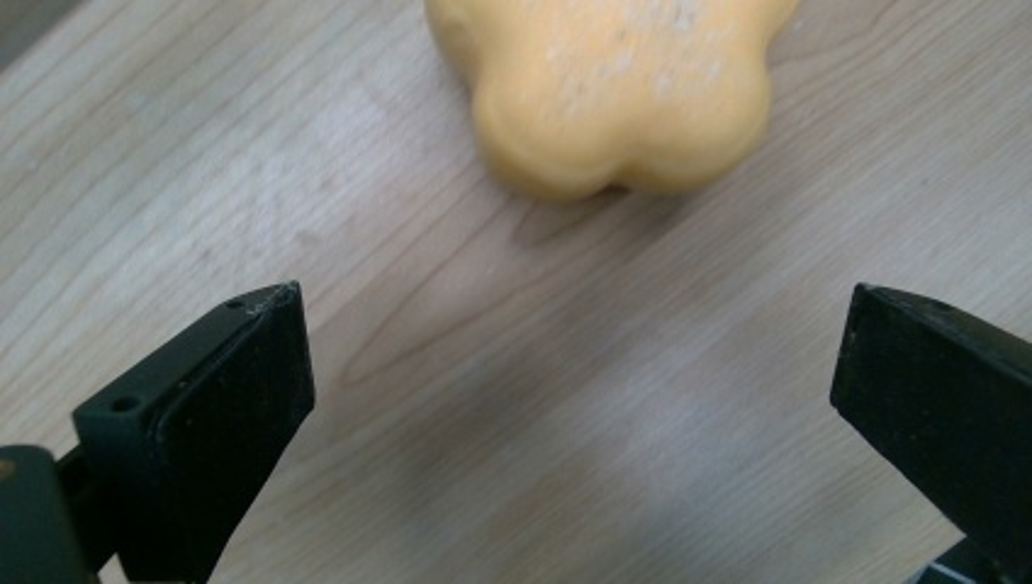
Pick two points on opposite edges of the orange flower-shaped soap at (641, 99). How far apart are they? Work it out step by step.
Physical size ≈ 4.8 cm
Endpoints: (473, 99), (770, 99)
Size in the image = 770 - 473 = 297 px
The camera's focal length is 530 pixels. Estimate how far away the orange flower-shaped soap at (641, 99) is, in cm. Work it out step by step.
Depth = focal length * physical size / size in the image = 530 * 4.8 / 297 = 8.6 cm
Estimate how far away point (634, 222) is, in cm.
11.7
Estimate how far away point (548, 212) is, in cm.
11.6
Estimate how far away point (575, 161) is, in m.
0.085
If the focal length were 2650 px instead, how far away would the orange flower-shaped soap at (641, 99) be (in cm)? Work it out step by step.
Depth = focal length * physical size / size in the image = 2650 * 4.8 / 297 = 42.8 cm
